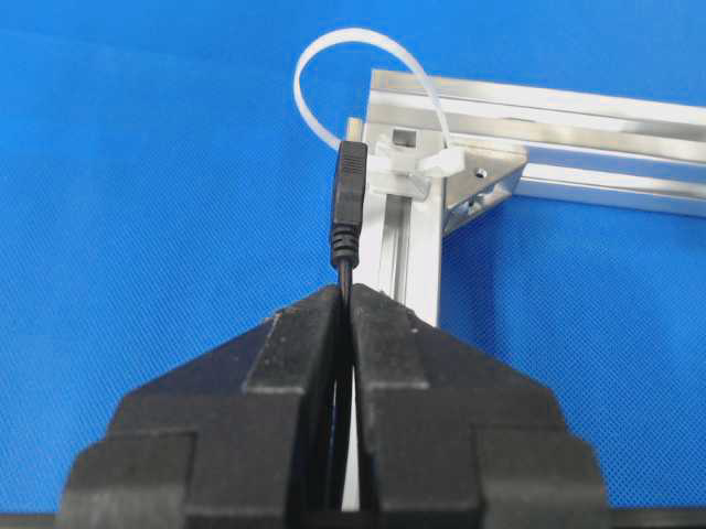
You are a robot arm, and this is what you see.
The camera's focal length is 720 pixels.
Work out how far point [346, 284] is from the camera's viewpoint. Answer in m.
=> 0.145 m.
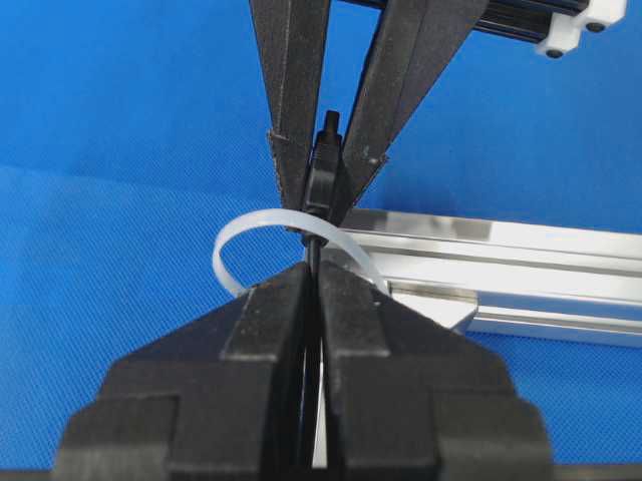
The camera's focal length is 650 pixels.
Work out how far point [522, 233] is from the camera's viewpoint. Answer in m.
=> 0.217 m.
